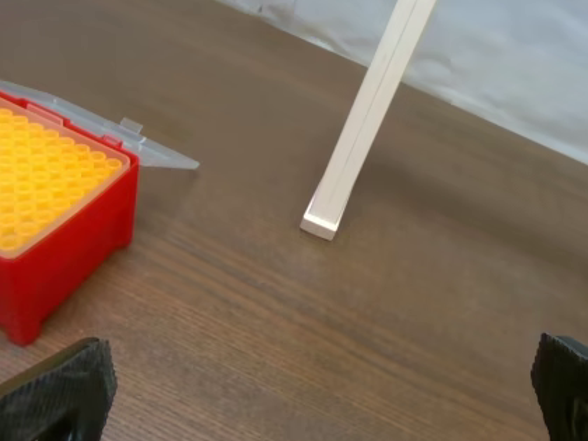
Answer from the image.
Would the red box near (11, 290) remain out ahead of the end effector after it moves 4 cm forward?
a. No
b. Yes
b
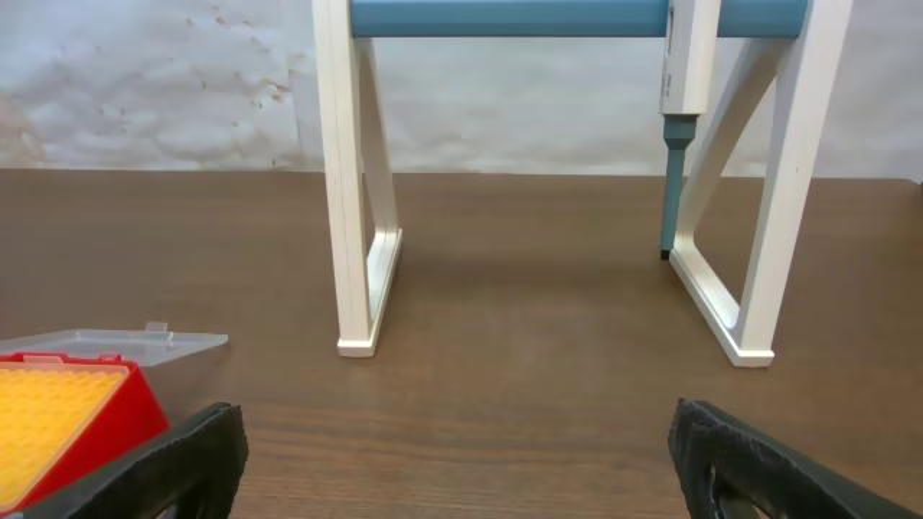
Would the blue bar near (463, 23) remain out ahead of the end effector after it moves 10 cm forward?
a. No
b. Yes
b
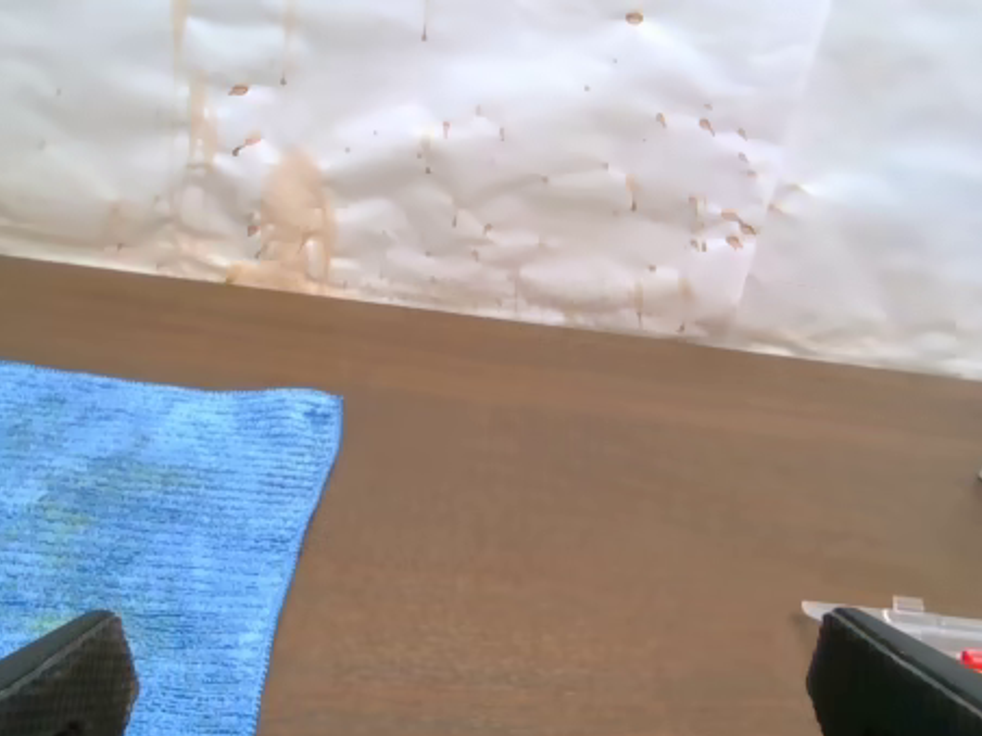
Would the cloth near (7, 496) remain out ahead of the end effector after it moves 30 cm forward?
a. No
b. Yes
a
